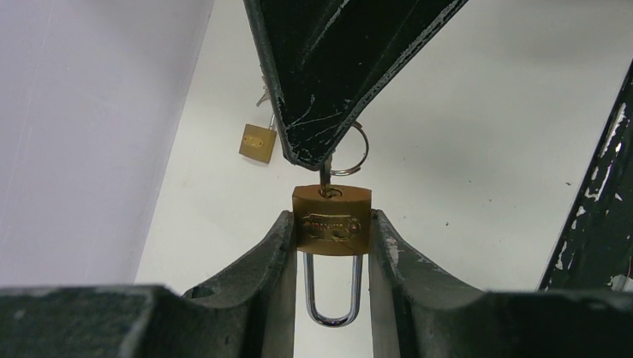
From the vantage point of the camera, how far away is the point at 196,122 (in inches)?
28.95

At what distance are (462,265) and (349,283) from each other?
0.475 feet

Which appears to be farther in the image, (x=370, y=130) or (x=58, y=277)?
(x=58, y=277)

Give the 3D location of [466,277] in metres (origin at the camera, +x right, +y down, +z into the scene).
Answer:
(0.149, 0.098, 0.360)

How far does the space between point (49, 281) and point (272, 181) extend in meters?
0.518

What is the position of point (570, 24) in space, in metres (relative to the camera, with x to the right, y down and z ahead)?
(0.232, -0.141, 0.318)

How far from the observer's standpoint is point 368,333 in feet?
1.410

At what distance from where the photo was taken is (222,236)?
63.7 cm

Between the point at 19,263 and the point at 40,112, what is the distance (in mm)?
279

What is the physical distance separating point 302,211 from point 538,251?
10.86 inches

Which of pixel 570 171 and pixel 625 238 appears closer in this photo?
pixel 625 238

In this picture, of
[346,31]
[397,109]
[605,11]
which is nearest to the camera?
[346,31]

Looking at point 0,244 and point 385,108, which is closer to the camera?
point 385,108

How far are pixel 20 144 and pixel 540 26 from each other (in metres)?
0.777

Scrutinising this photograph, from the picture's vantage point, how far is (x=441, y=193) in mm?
386

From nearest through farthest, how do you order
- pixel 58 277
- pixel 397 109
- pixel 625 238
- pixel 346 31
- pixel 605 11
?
pixel 346 31 < pixel 625 238 < pixel 605 11 < pixel 397 109 < pixel 58 277

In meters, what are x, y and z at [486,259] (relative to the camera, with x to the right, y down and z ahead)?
(0.164, 0.077, 0.349)

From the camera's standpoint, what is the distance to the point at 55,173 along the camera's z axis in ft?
2.266

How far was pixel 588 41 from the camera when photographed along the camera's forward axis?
307 mm

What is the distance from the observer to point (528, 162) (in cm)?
33.1

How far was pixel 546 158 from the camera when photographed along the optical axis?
0.320 meters

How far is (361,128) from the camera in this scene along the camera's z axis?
45.9 centimetres

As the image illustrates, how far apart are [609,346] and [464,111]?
0.381 meters
